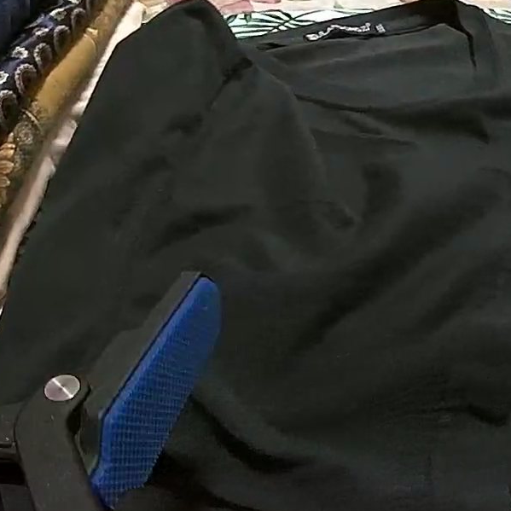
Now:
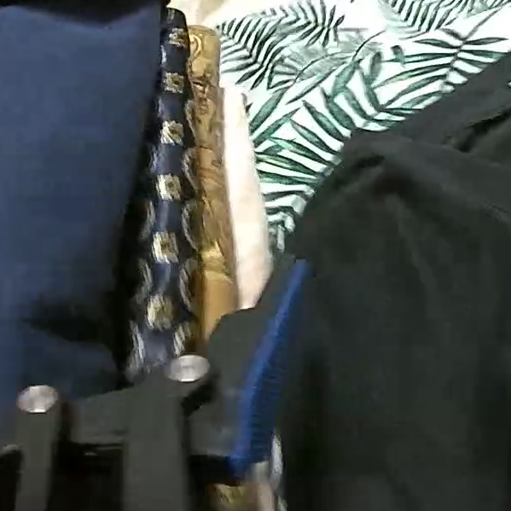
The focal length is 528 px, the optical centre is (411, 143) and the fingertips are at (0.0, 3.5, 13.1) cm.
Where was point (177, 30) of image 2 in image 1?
out of view
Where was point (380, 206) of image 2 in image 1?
[187, 21]
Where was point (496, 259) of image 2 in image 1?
[243, 87]
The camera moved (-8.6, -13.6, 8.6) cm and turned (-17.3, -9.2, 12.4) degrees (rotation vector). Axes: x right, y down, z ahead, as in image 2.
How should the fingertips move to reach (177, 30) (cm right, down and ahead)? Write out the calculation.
Match in image 1: out of view, so can't triangulate
Depth by eye ≈ 17.8 cm
Right of the camera ≈ -8.6 cm
Down from the camera ≈ -4.2 cm
From the fingertips = (right, down, depth) - fingertips = (-8.6, -4.2, 17.8) - (0.0, 3.5, 13.1) = (-8.6, -7.7, 4.7) cm
Would closing now pinch that exact spot? no
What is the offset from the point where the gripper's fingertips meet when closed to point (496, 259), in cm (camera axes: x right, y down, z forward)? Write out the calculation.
Match in image 1: (243, 87)
Lens distortion: small
Corrected for the turn = (243, 87) rotated by (17.3, 9.2, -12.4) degrees = (298, -47)
Parallax in y = -47 - 259 = -306 px
Pixels from centre = -47 - 143 = -190 px
Depth = (focal length · move down - pixels from centre · move ahead) / parallax = (528 · (-13.6) - (-190) · 8.6) / (-306) = (-7180.8 - (-1634)) / (-306) = -5546.8 / (-306) = 18.1 cm
Right of the camera ≈ 3.0 cm
Down from the camera ≈ 4.1 cm
From the fingertips = (right, down, depth) - fingertips = (3.0, 4.1, 18.1) - (0.0, 3.5, 13.1) = (3.0, 0.6, 5.0) cm
Would closing now pinch that exact spot? no
